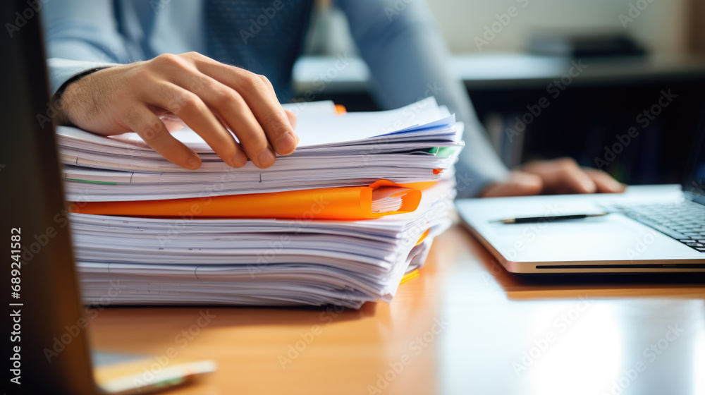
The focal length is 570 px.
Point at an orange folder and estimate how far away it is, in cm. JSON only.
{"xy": [275, 205], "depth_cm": 40.3}
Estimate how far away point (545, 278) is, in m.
0.468
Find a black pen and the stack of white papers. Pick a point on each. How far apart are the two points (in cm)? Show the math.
Black pen: pixel (550, 218), depth ~ 55.5 cm
Stack of white papers: pixel (305, 168), depth ~ 40.8 cm
Offset across the image ~ 22.9 cm
Depth offset = 55.5 - 40.8 = 14.7 cm
Total distance = sqrt(offset across the image**2 + depth offset**2) = sqrt(22.9**2 + 14.7**2) = 27.2 cm
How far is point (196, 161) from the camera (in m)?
0.399
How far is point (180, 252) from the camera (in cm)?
40.8
